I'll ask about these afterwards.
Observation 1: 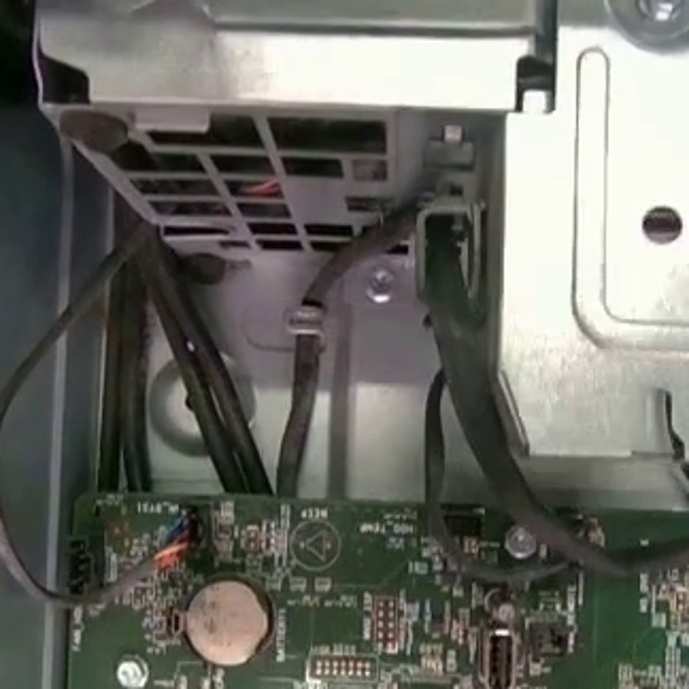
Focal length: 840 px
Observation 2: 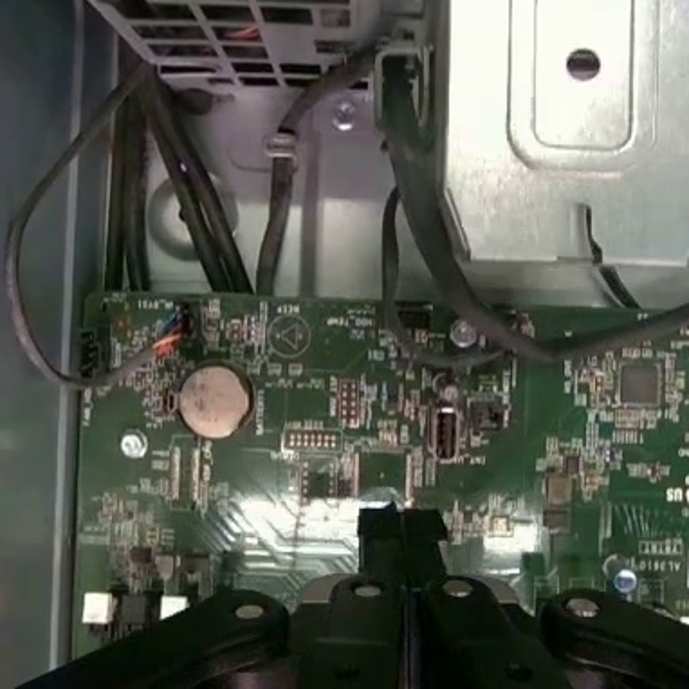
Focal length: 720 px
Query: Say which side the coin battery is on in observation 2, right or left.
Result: left
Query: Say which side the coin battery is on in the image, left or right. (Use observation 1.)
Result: left
